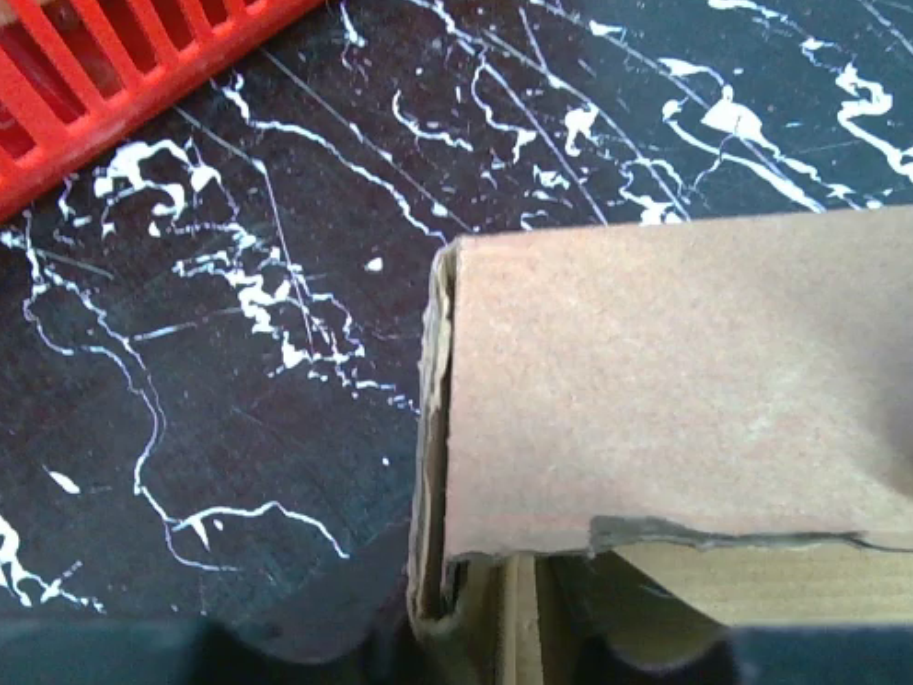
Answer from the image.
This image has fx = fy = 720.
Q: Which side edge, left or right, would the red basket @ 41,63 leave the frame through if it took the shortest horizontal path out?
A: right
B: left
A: B
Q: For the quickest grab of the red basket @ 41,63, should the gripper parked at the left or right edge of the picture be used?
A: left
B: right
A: A
